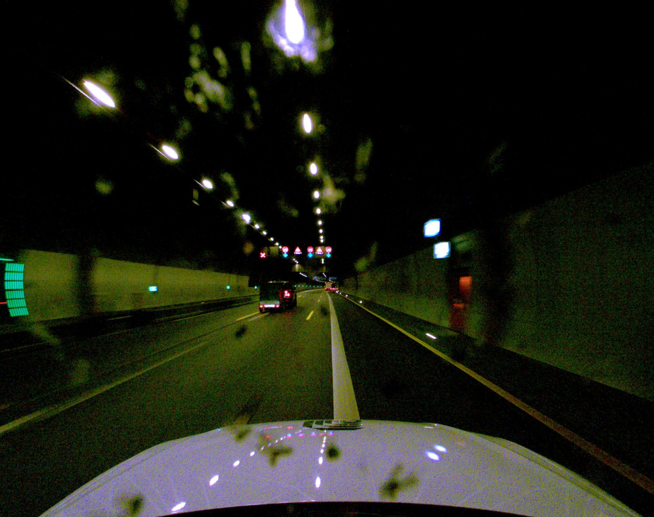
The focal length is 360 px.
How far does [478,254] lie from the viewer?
10.1m

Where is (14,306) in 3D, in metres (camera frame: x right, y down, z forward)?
(-12.46, 1.90, 14.15)

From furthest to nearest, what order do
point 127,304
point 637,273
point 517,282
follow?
point 127,304
point 517,282
point 637,273

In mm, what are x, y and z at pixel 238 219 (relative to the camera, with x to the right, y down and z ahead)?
(-7871, -3394, 32030)

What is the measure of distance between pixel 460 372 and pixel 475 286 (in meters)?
5.06

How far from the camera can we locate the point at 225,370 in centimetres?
626

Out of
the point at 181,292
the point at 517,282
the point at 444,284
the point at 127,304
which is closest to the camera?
the point at 517,282

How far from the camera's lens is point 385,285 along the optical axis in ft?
89.0

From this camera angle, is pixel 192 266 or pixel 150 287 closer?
pixel 150 287

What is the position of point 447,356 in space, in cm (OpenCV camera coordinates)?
(244, 199, 724)

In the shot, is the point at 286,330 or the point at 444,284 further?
the point at 444,284

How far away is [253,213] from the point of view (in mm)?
31888

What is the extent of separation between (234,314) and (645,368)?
691 inches

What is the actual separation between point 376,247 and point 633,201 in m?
20.9

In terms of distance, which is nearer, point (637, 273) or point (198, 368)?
point (637, 273)

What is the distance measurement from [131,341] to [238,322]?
204 inches

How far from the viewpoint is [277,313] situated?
20.0 meters

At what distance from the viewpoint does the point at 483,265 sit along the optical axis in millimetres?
9826

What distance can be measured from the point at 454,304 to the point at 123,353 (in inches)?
389

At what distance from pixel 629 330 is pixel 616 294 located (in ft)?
1.84

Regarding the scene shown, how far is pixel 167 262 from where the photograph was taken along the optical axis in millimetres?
27414

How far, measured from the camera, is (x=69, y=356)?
312 inches

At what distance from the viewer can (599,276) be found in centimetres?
563
